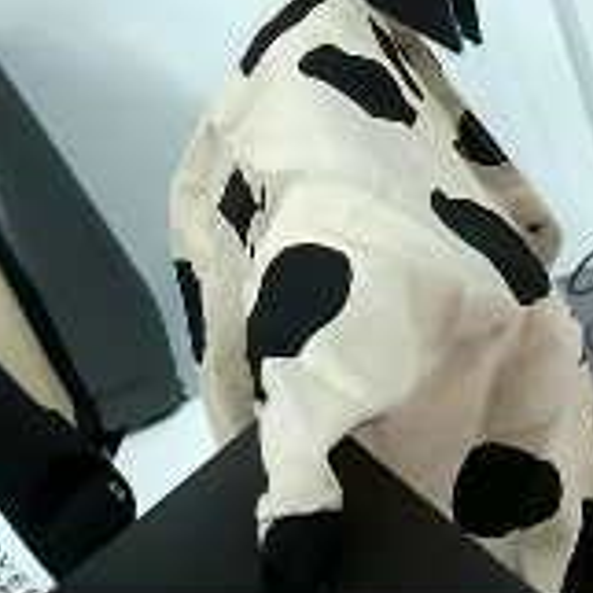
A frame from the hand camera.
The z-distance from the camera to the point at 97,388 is 980 millimetres.
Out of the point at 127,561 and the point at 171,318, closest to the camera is the point at 127,561.
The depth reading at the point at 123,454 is 1020 millimetres.
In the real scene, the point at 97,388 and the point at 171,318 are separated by 126 millimetres, point to point.
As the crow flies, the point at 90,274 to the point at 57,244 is 52 millimetres.
